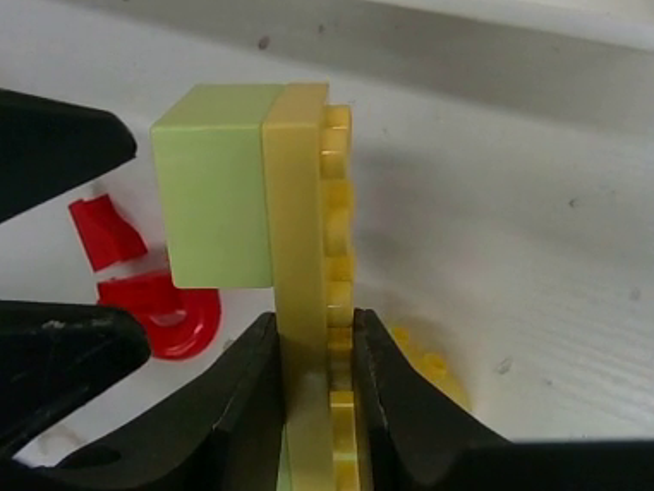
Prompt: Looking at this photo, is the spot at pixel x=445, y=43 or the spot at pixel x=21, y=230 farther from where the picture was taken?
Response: the spot at pixel x=21, y=230

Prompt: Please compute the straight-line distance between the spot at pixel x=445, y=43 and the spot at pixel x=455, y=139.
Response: about 0.03 m

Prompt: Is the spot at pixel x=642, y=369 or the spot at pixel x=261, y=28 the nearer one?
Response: the spot at pixel x=642, y=369

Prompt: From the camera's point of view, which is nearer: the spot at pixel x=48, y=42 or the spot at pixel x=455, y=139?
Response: the spot at pixel x=455, y=139

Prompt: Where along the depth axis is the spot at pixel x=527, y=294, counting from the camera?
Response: about 0.22 m

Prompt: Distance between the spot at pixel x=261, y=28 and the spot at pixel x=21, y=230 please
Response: about 0.17 m

